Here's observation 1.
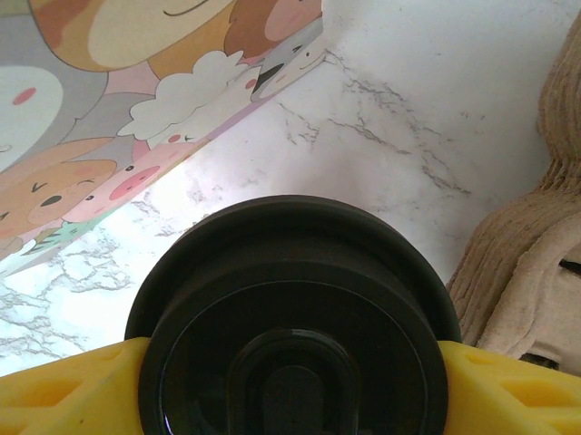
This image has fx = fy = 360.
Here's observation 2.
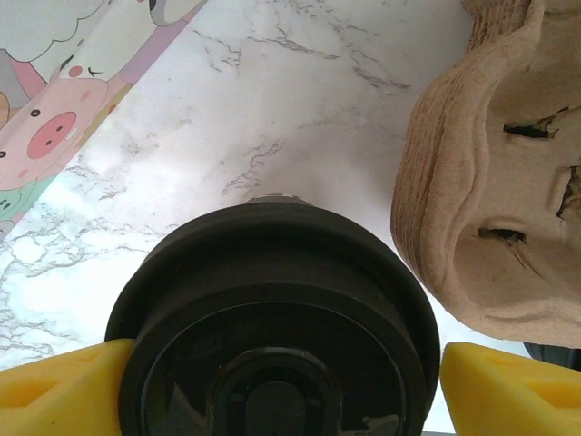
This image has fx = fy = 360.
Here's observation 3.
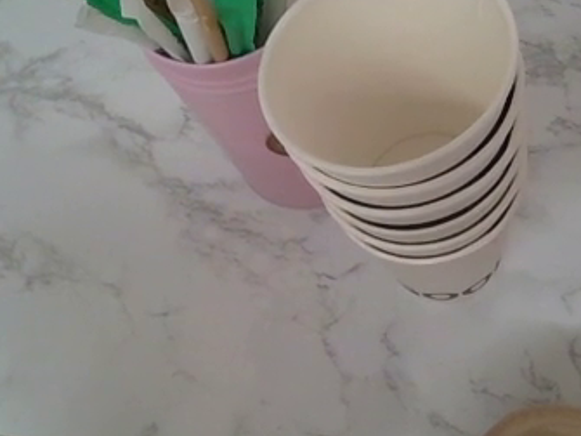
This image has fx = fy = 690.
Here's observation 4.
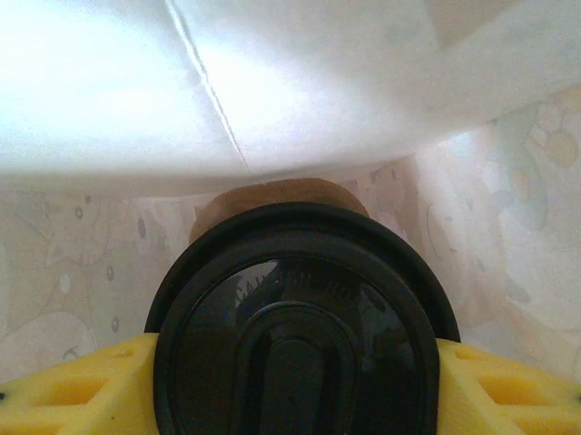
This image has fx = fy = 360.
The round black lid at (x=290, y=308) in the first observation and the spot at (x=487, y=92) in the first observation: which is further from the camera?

spot at (x=487, y=92) in the first observation

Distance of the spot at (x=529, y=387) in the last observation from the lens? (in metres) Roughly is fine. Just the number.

0.07

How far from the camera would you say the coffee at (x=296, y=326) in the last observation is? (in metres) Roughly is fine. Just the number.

0.08

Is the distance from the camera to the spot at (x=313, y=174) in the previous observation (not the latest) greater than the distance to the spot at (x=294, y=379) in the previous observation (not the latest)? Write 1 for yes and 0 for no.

0

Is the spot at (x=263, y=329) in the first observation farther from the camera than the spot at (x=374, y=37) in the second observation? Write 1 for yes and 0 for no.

0

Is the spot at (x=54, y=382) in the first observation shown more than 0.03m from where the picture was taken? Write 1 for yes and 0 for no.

1

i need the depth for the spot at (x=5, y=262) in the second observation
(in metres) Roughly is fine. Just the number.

0.21

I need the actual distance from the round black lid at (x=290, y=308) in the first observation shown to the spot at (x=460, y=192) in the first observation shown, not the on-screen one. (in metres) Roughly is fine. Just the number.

0.15

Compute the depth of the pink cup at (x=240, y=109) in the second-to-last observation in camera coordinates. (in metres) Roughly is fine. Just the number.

0.33

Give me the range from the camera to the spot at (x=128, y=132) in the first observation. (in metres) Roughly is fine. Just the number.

0.11

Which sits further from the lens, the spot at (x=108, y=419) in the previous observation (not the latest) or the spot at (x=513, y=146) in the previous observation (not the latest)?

spot at (x=108, y=419) in the previous observation (not the latest)

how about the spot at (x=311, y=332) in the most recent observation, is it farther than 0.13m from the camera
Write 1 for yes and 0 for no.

0

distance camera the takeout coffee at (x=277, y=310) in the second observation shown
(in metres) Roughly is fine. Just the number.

0.07

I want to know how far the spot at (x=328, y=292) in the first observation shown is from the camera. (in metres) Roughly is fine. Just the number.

0.07

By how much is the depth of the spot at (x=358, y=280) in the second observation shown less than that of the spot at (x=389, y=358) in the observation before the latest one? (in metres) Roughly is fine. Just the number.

0.30

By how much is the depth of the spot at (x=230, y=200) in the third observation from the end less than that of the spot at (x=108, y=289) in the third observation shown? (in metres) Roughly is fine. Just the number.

0.25

